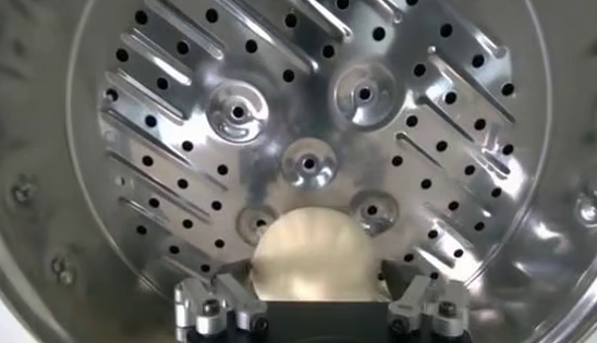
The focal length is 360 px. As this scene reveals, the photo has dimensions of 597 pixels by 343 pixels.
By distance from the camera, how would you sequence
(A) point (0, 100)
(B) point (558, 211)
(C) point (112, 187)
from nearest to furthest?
(A) point (0, 100), (B) point (558, 211), (C) point (112, 187)

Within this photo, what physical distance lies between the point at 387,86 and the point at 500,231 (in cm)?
11.9

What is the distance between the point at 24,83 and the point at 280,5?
5.07 inches

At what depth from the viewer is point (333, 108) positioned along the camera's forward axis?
0.664 feet

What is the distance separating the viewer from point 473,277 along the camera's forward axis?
0.233m

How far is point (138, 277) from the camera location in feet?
0.795

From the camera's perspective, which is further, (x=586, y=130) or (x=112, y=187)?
(x=112, y=187)

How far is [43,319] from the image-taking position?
6.84 inches

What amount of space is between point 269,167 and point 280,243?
50 mm

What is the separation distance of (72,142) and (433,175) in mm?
215

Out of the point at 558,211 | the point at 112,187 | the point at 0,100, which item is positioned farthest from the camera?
the point at 112,187

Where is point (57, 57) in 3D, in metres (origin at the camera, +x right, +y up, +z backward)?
(-0.122, 0.058, -0.182)

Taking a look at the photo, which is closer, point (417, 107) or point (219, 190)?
point (417, 107)

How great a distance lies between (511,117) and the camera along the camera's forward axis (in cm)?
20.1

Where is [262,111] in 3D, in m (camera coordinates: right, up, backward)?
(-0.021, 0.034, -0.205)

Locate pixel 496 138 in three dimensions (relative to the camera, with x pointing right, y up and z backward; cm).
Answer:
(11.5, 1.9, -20.6)

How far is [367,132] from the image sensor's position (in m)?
0.207

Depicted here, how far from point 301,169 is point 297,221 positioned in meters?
0.037

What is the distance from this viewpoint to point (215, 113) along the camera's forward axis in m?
0.206

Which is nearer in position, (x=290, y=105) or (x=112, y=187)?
(x=290, y=105)

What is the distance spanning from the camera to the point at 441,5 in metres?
0.181

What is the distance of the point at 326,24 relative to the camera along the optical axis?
186mm

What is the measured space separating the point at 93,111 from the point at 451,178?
0.215 meters
